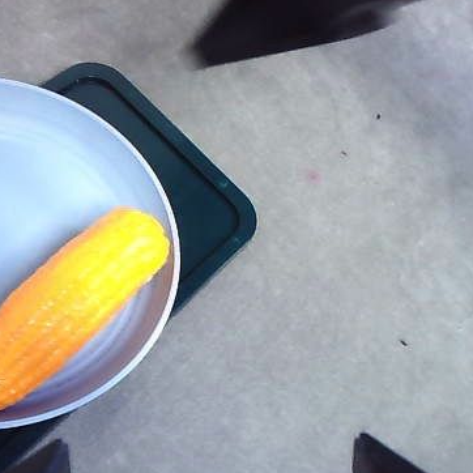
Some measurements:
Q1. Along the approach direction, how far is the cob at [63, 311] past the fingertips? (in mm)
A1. 169

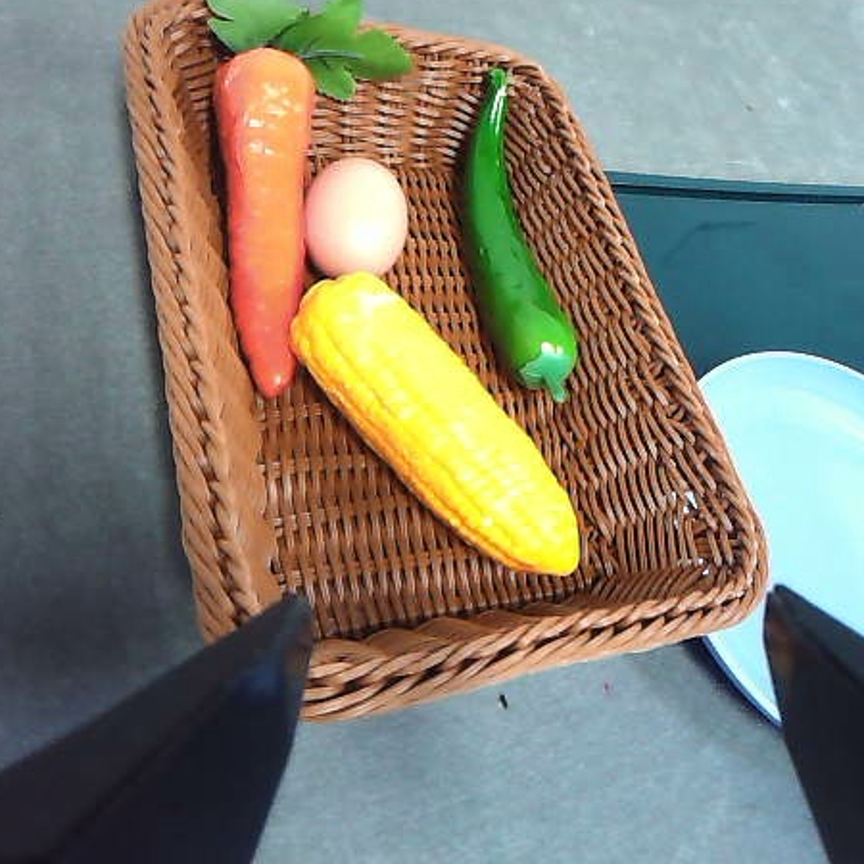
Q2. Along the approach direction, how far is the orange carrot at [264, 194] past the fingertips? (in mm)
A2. 240

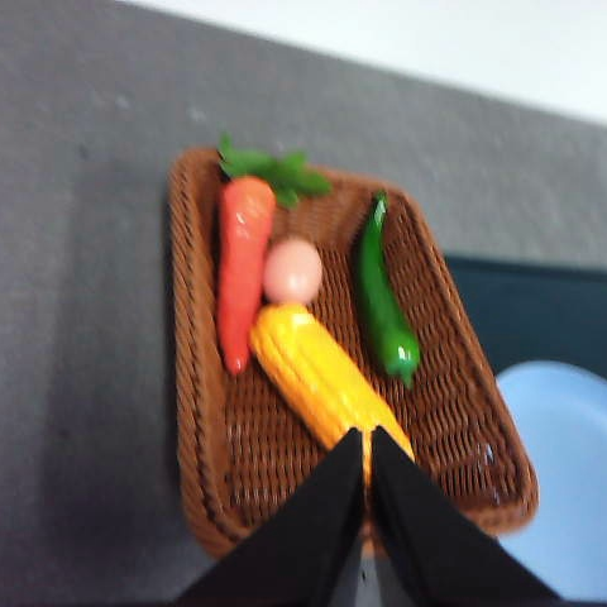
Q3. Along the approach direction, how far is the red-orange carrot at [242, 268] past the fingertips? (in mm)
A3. 258

